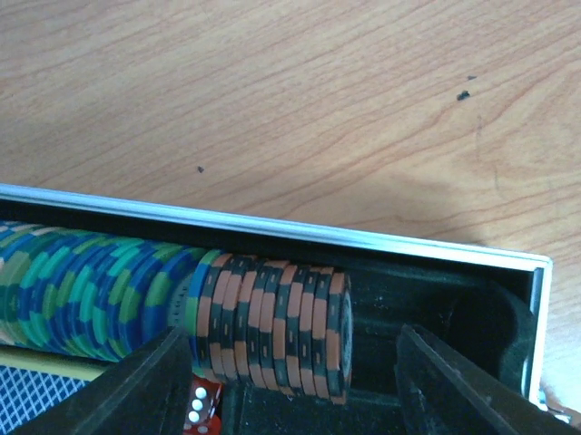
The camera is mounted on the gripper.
depth of the point at (440, 335)
~12.7 centimeters
For this image, determine the depth of the point at (117, 91).
~14.3 centimeters
I'm trying to figure out if the point at (463, 242) or the point at (536, 283) is closer to the camera. Which?
The point at (536, 283)
When you look at this photo, can you tell me which of the two, the point at (480, 372) or the point at (19, 75), is positioned farther away from the camera that took it?
The point at (19, 75)
